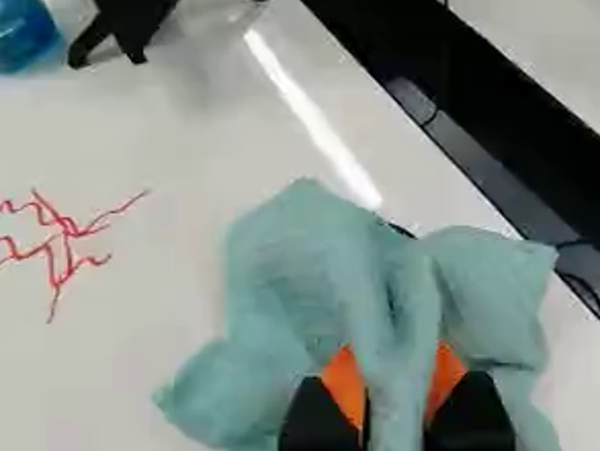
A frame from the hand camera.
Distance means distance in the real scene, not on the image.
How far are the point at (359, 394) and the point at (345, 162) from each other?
20.4 centimeters
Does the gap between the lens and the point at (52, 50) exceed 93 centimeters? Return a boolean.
false
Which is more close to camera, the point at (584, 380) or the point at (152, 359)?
the point at (584, 380)
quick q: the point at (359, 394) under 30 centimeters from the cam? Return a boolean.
true
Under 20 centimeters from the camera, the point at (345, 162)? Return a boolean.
false
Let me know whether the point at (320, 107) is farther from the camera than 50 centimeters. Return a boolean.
false
